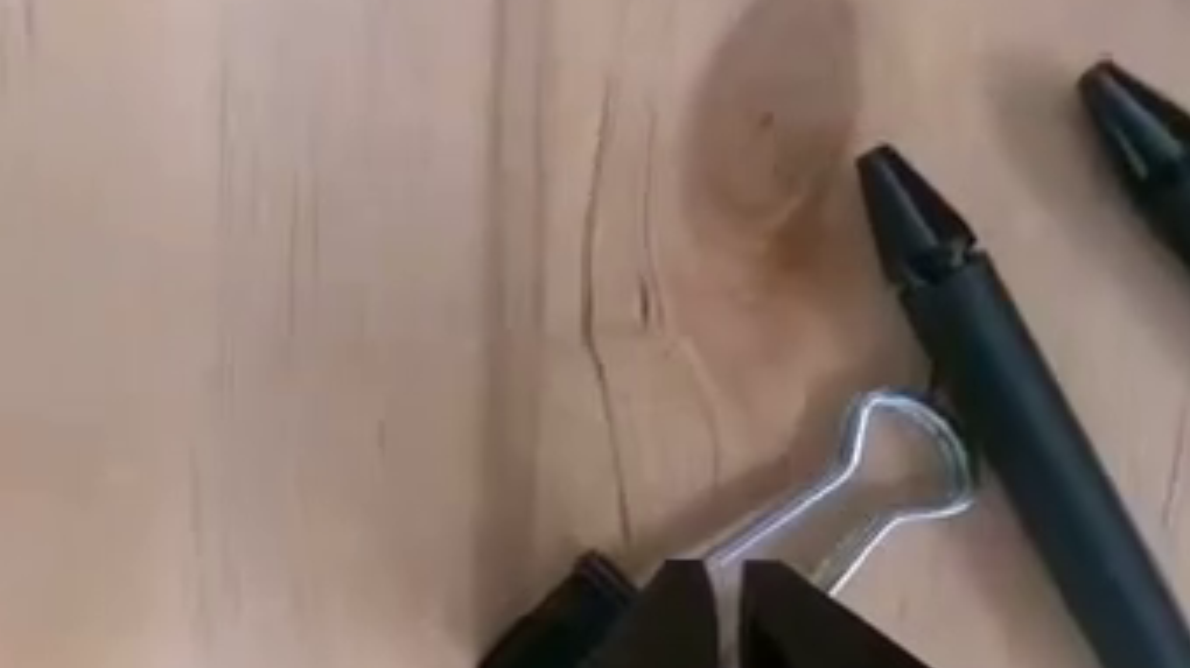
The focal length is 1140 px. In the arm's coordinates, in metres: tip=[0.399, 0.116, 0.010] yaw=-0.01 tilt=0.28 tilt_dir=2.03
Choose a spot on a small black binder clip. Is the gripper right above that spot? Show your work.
Small black binder clip: at (537, 634)
Where the gripper would land: (745, 571)
Offset right in the picture ≈ -0.023 m
Offset up in the picture ≈ -0.008 m
Picture right, in the arm's axes = (cos(yaw), sin(yaw)) = (cos(-0.01), sin(-0.01)) = (1.000, -0.010)
Picture up, in the arm's axes = (-sin(yaw), cos(yaw)) = (0.010, 1.000)
Move = offset right × picture right + offset up × picture up = -0.023 × (1.000, -0.010) + (-0.008) × (0.010, 1.000) = (-0.023, -0.008) m
New position = tip + move = (0.399, 0.116) + (-0.023, -0.008) = (0.376, 0.108) m
Distance to move = √((-0.023)² + (-0.008)²) = 0.024 m
Lined up (within 0.02 m)? 0.024 ≥ 0.02, so no
